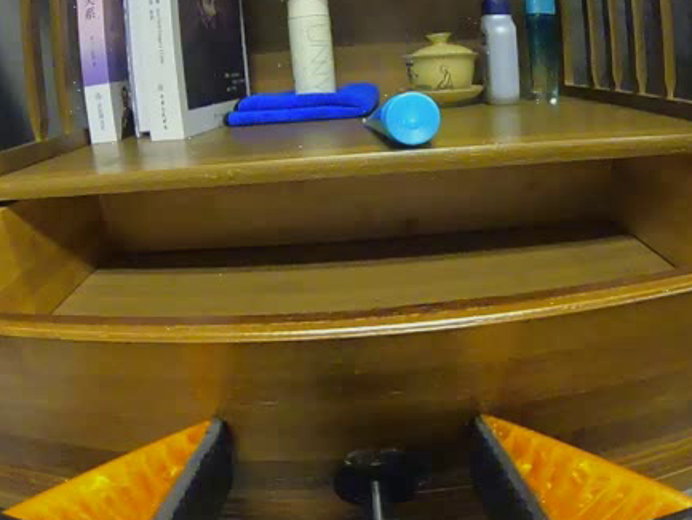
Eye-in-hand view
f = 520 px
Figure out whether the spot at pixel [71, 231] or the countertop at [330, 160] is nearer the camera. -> the countertop at [330, 160]
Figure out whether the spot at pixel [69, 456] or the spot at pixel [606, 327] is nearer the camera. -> the spot at pixel [606, 327]
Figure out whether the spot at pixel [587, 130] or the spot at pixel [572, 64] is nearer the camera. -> the spot at pixel [587, 130]
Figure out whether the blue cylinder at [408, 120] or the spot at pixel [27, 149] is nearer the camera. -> the blue cylinder at [408, 120]
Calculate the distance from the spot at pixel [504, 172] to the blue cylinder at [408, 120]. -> around 0.196m
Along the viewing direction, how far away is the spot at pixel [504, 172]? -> around 0.447m
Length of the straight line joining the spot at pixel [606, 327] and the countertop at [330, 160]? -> around 0.195m
